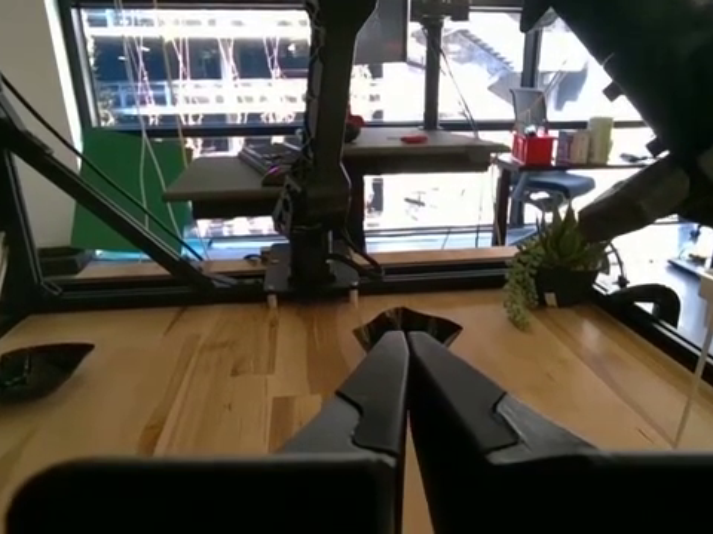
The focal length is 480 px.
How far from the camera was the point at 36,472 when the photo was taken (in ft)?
1.174

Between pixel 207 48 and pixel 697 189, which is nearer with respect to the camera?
pixel 697 189

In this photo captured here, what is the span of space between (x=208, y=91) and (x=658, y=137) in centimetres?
331.3

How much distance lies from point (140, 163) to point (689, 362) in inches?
117.27

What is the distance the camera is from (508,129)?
11.062ft

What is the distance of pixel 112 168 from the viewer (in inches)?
114.43

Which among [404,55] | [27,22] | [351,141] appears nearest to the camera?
[404,55]

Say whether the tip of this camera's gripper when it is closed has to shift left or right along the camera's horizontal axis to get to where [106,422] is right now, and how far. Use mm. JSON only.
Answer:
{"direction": "left", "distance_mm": 227}

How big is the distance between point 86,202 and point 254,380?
31.9cm

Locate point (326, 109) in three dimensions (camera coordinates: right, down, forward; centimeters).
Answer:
(-3.3, -17.2, 52.3)

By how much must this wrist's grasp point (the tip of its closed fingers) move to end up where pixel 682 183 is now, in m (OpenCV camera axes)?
(0.163, -0.064, 0.144)

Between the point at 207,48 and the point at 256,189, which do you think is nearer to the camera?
the point at 256,189

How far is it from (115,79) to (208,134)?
0.675 m

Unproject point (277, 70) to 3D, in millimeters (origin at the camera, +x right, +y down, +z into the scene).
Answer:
(-520, -1288, 3135)

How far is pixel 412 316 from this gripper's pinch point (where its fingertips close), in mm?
437

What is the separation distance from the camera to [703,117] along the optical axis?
238 millimetres

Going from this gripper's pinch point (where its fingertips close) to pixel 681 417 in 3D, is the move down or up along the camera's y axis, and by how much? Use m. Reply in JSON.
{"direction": "down", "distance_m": 0.110}

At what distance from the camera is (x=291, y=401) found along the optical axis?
1.438 feet

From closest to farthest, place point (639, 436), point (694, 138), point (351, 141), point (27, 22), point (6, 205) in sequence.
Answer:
point (694, 138) < point (639, 436) < point (6, 205) < point (351, 141) < point (27, 22)

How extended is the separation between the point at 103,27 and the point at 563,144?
2.844 metres

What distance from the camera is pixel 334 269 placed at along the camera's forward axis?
0.676 metres

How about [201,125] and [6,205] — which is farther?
[201,125]

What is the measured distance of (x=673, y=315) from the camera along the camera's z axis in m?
0.550

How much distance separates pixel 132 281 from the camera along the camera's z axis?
66.8cm

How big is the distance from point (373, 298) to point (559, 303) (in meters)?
0.240

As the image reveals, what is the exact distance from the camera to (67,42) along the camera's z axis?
2962mm

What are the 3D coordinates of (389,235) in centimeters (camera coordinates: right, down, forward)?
(22.4, -21.3, 321.3)
